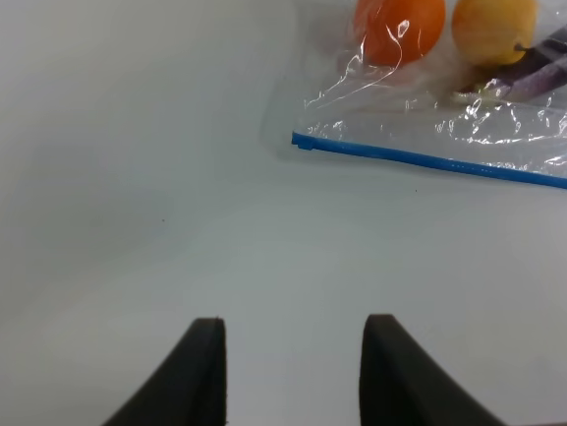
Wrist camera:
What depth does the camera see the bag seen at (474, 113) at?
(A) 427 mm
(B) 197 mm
A

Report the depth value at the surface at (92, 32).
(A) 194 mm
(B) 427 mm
B

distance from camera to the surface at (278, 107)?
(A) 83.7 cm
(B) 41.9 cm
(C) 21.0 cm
B

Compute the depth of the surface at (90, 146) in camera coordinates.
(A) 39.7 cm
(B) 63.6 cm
A

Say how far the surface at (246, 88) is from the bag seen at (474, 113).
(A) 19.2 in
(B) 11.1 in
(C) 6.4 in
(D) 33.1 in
C

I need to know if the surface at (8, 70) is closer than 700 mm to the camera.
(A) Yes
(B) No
A

